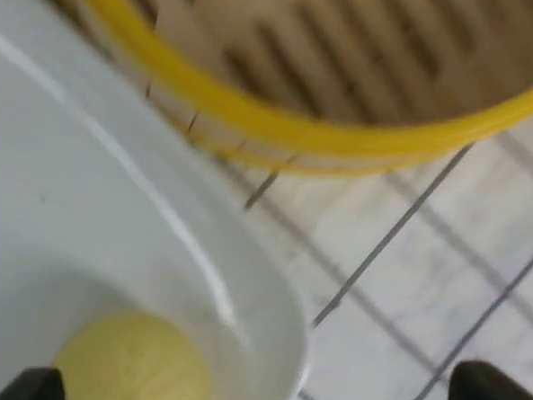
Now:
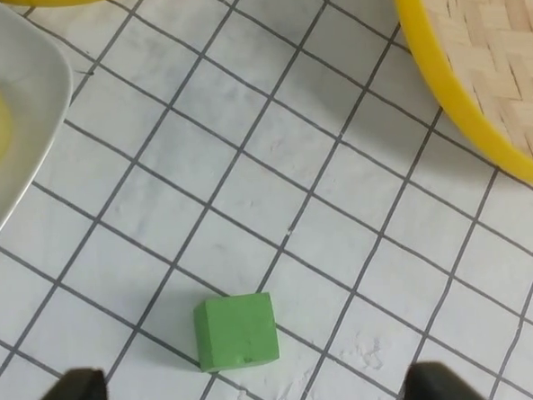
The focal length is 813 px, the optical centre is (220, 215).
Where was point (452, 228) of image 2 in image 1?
out of view
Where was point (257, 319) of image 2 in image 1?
out of view
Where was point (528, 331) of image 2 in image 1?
out of view
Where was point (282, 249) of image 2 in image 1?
out of view
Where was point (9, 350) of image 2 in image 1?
out of view
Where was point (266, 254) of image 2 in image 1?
out of view
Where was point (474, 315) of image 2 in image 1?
out of view
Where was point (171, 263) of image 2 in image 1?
out of view
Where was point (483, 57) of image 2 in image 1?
out of view
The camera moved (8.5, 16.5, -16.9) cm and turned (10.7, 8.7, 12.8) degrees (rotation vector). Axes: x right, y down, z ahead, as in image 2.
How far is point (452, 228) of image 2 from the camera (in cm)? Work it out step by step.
Match in image 1: out of view, so can't triangulate
Estimated depth: about 49.2 cm
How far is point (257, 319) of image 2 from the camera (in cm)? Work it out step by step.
Match in image 1: out of view, so can't triangulate
Estimated depth: about 40.8 cm
